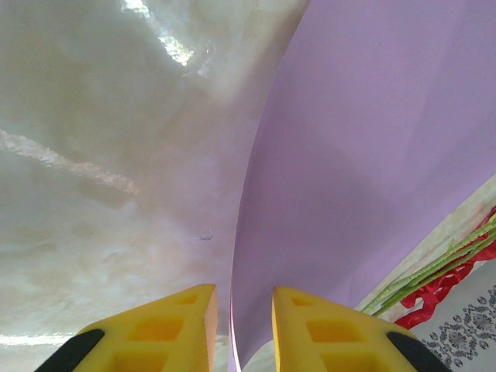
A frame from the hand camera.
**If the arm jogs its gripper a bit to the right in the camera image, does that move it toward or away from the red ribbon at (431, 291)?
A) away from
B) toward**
B

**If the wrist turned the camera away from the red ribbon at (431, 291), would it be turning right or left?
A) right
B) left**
B

